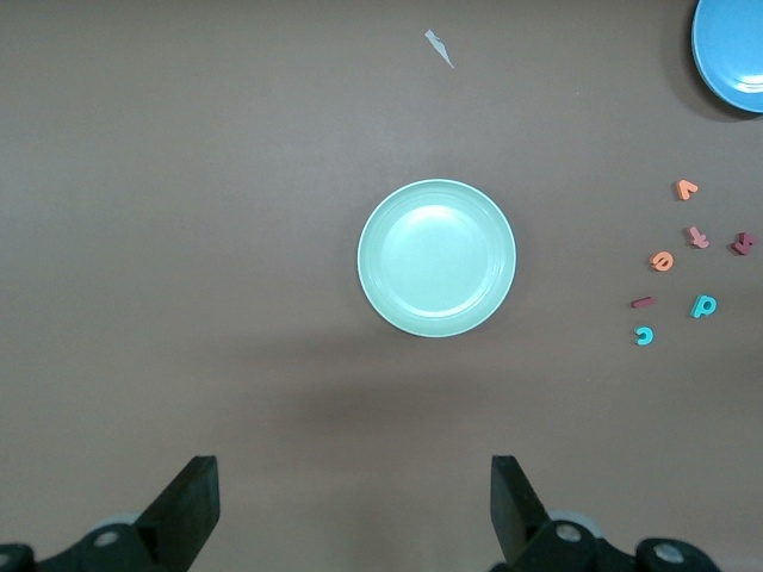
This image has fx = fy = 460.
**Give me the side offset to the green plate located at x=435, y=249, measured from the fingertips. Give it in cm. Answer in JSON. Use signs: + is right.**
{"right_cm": 7.4}

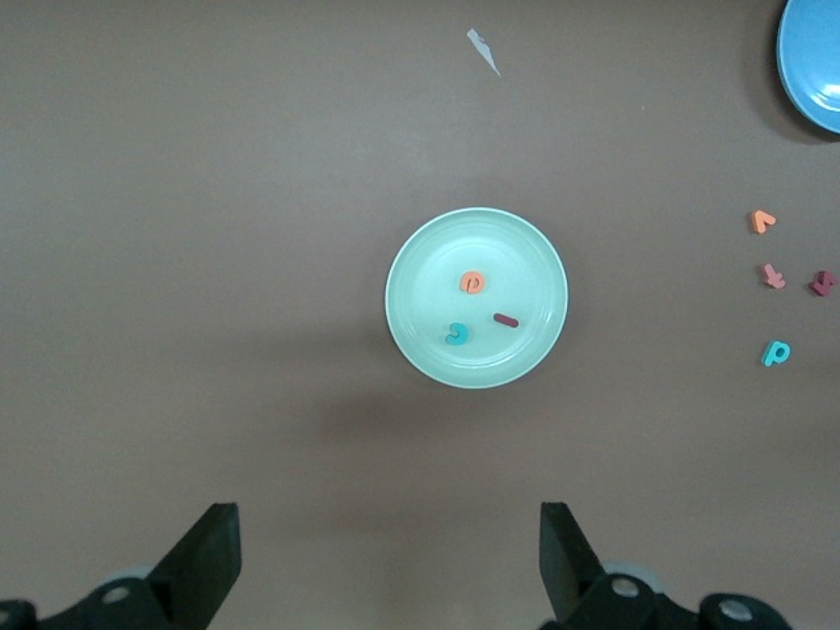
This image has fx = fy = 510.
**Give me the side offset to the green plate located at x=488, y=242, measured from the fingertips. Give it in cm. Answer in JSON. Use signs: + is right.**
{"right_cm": 8.0}

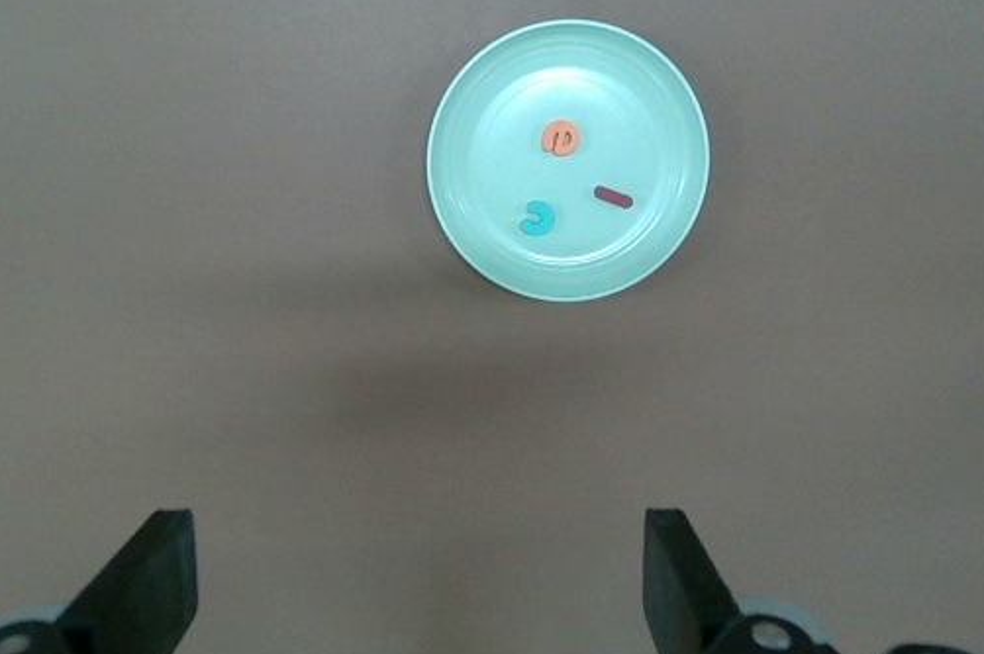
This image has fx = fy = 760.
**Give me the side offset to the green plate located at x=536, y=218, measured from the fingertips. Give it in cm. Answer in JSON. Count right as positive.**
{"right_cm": 5.7}

